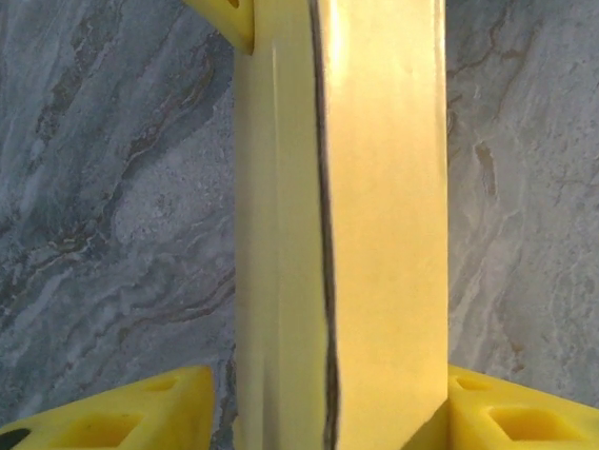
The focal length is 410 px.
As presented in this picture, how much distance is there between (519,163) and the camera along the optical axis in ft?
0.577

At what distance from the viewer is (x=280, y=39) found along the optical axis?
0.261ft

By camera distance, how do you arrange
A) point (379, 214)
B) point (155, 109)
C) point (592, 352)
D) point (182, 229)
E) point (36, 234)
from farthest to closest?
point (36, 234) → point (155, 109) → point (182, 229) → point (592, 352) → point (379, 214)

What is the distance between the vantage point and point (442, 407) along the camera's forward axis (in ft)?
0.239

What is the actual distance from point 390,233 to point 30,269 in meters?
0.314

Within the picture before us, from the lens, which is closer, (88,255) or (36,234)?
(88,255)

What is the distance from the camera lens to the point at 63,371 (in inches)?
10.71

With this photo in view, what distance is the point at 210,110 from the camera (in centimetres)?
25.0

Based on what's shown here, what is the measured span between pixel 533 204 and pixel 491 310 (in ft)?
0.157

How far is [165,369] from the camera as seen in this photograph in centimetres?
23.8

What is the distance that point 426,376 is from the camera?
0.229 ft

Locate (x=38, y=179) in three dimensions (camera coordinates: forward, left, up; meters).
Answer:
(0.309, 0.194, 0.034)

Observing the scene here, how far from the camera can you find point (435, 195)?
0.070 m

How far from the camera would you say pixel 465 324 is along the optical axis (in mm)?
176

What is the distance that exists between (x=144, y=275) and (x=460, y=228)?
18.4cm

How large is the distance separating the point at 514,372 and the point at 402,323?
0.129 metres

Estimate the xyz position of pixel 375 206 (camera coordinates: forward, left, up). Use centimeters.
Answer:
(6.7, -1.2, 0.3)

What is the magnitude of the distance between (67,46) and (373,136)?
0.334 metres

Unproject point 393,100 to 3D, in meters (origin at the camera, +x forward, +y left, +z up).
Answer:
(0.068, -0.015, 0.021)

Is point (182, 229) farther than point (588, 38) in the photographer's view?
Yes

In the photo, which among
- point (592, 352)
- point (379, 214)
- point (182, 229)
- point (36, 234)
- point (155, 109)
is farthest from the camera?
point (36, 234)

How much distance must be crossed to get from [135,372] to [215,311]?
0.068 metres
